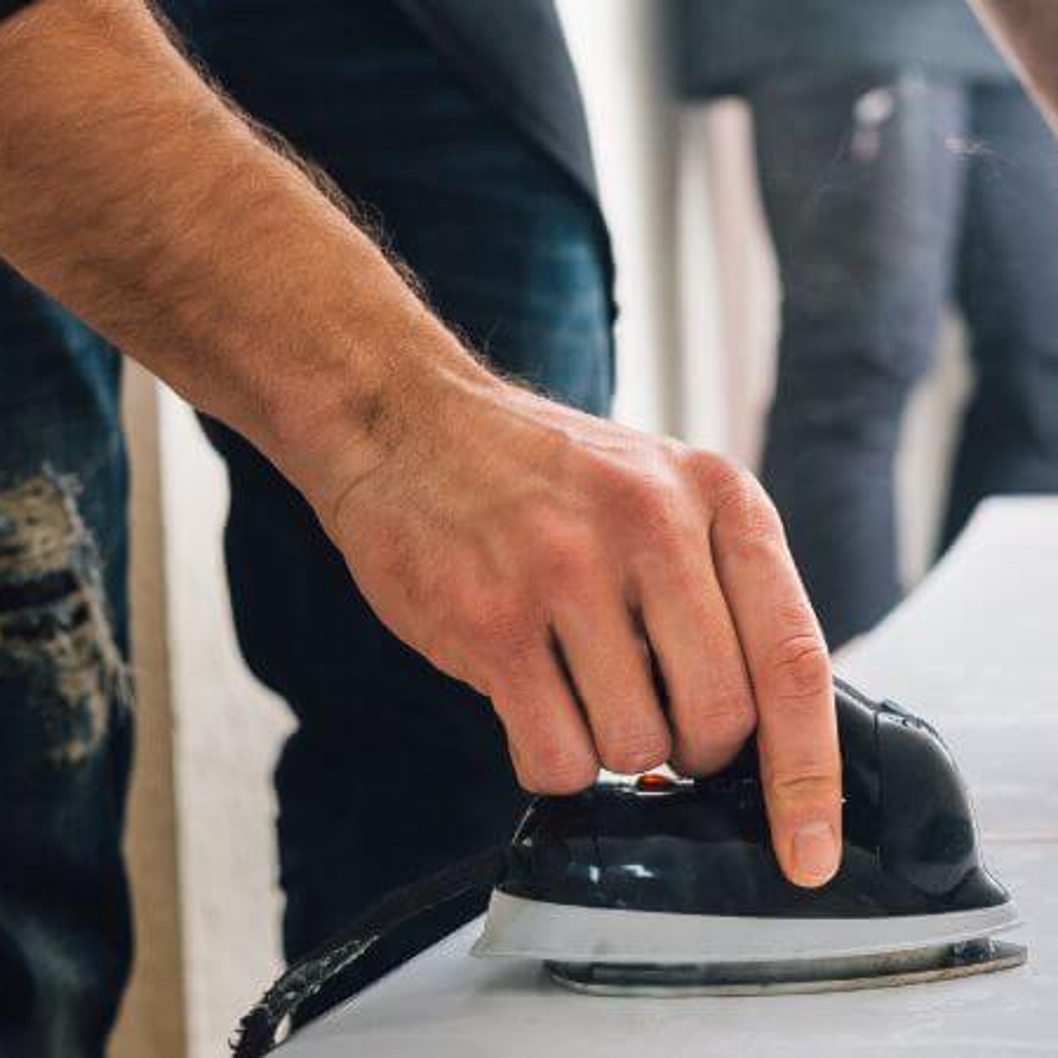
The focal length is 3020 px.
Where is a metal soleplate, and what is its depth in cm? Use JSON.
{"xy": [713, 936], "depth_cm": 78.7}
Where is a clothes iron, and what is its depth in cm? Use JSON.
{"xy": [732, 889], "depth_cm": 78.9}
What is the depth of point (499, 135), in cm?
107.2
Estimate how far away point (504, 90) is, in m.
1.060
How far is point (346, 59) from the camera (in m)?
1.063
